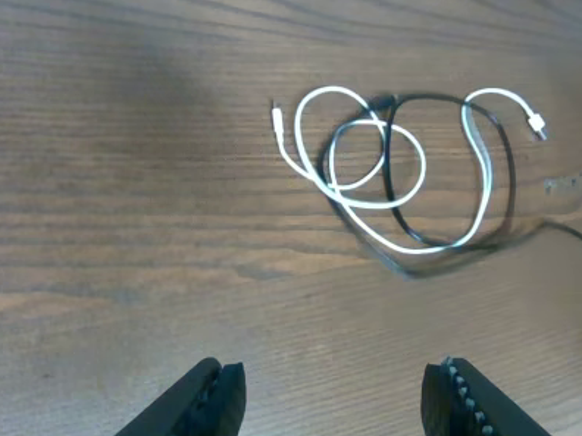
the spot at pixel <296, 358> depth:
13.0 inches
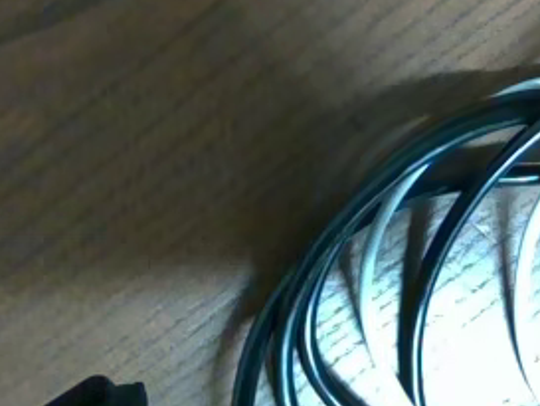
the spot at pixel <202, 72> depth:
5.2 inches
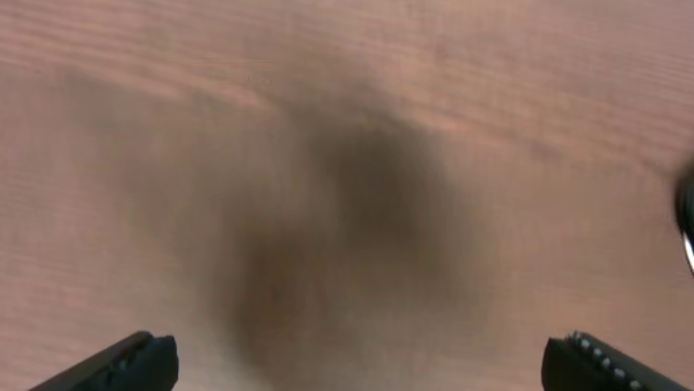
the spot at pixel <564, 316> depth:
9.5 inches
